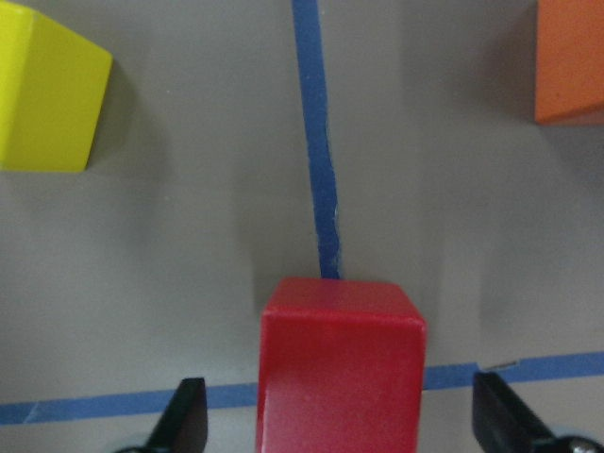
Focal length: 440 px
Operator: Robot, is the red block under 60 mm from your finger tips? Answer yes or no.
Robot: Yes.
